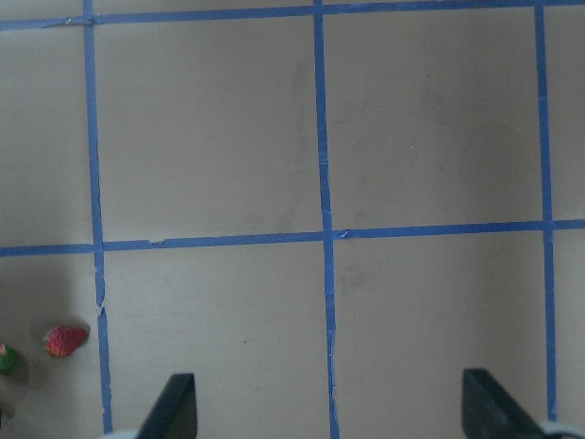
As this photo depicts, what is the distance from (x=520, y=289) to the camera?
1.529ft

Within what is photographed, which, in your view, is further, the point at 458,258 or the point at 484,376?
the point at 458,258

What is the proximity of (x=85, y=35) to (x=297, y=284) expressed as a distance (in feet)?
1.124

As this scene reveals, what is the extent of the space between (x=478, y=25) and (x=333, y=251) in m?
0.283

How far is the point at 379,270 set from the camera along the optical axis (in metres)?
0.464

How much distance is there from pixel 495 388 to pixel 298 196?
1.138 ft

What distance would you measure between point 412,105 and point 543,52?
0.148 metres

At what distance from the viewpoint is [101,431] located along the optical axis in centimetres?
46.5

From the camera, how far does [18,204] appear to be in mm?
460

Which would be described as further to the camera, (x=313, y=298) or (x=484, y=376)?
(x=313, y=298)

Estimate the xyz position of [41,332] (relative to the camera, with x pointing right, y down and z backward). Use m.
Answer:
(-0.267, 0.120, -0.463)

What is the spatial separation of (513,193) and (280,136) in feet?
0.833

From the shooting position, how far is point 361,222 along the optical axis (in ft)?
1.521

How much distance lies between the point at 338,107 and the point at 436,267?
0.653ft

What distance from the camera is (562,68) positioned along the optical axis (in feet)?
1.513

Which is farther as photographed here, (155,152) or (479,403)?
(155,152)

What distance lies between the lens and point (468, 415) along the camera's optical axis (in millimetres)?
140

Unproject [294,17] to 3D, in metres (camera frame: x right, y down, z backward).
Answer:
(0.002, -0.211, -0.459)

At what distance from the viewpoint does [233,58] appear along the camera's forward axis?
1.507 ft

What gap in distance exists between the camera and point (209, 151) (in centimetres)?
46.1

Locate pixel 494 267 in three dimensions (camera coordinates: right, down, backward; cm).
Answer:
(21.5, 5.1, -46.5)
